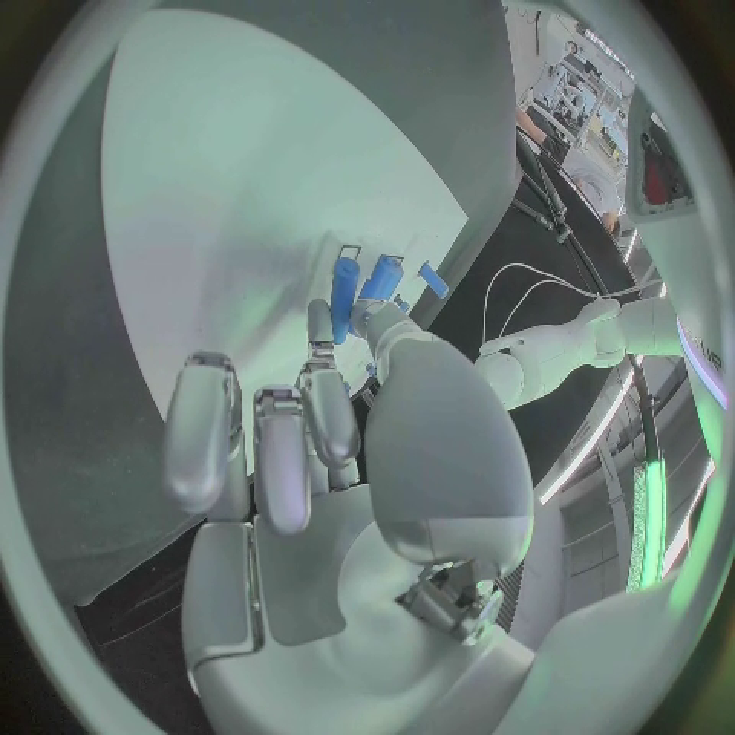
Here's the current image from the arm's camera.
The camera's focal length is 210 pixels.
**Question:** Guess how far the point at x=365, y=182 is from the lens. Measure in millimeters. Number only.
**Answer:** 105

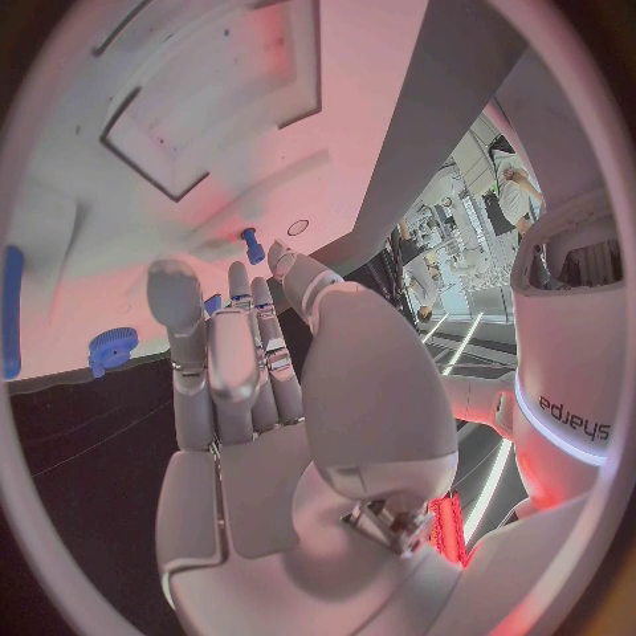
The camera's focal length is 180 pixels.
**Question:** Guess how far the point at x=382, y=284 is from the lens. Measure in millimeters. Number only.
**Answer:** 667

